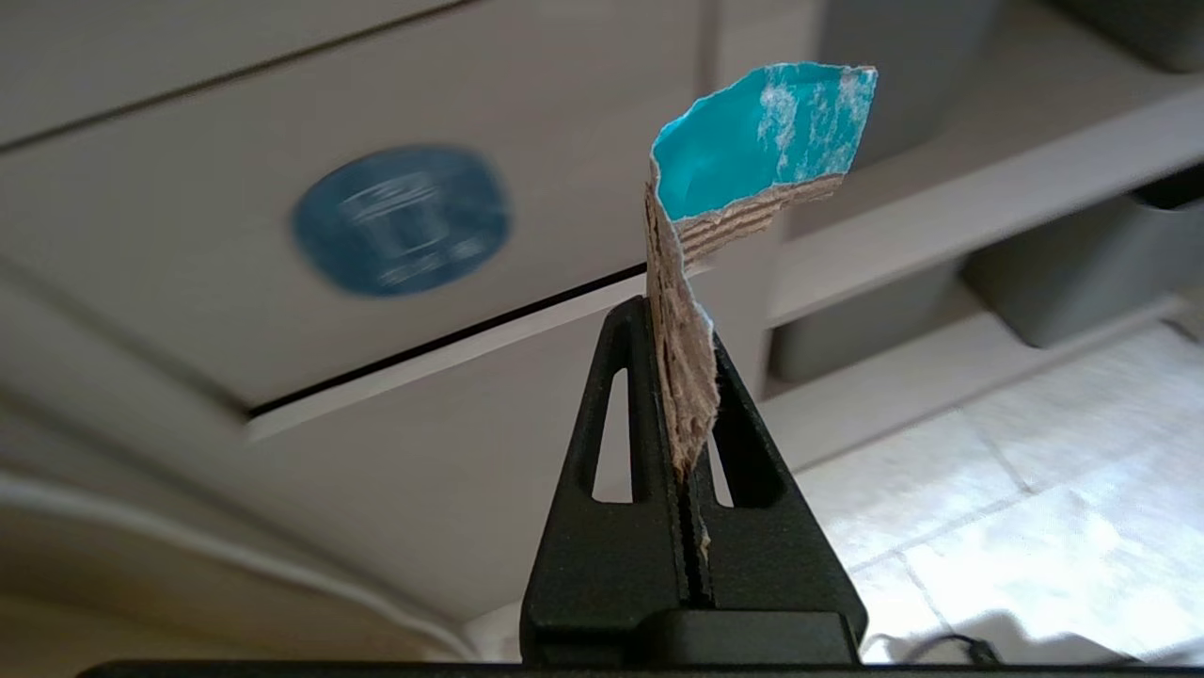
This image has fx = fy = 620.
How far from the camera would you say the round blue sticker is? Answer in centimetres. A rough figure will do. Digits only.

30

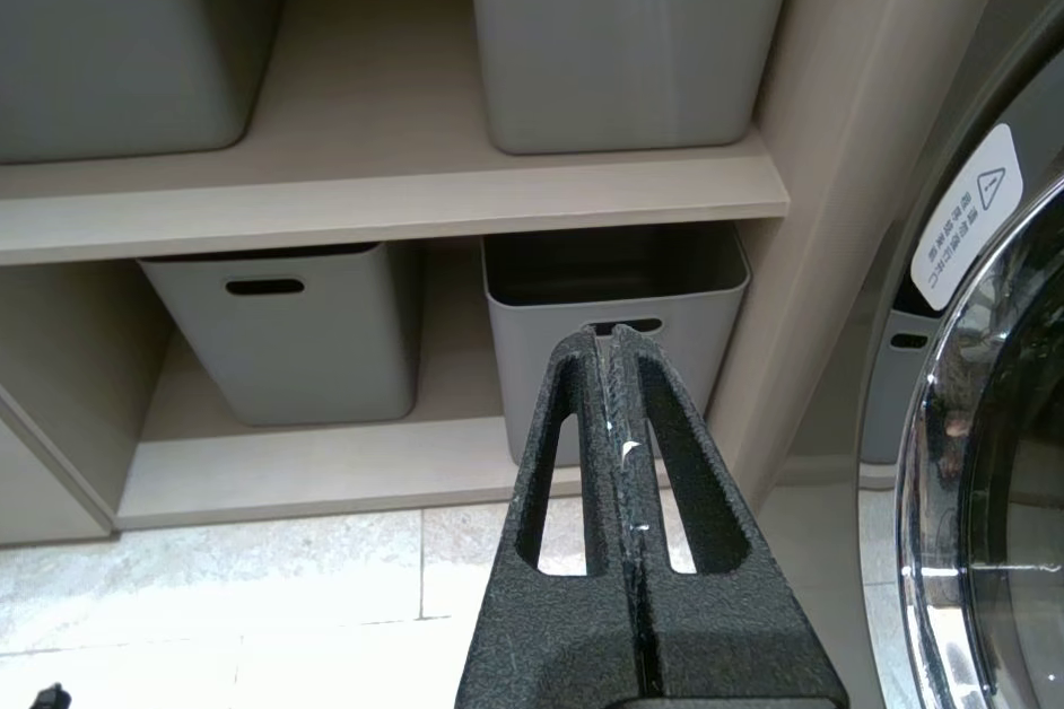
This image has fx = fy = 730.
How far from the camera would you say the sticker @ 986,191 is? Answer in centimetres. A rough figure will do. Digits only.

34

